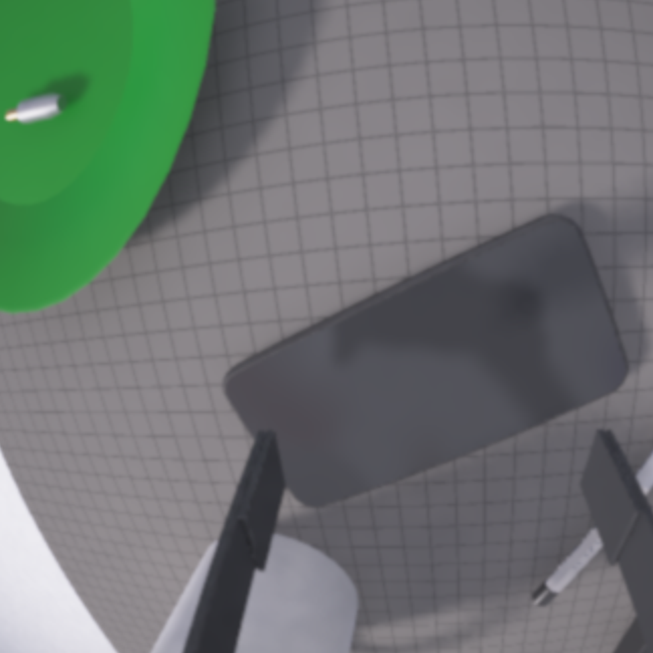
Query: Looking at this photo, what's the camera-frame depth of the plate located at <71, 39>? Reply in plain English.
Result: 152 millimeters.
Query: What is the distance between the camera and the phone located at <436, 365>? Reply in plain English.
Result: It's 156 millimeters away.
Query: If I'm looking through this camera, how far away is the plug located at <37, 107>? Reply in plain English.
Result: 153 millimeters or so.
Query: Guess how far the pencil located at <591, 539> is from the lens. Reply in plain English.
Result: 165 millimeters or so.
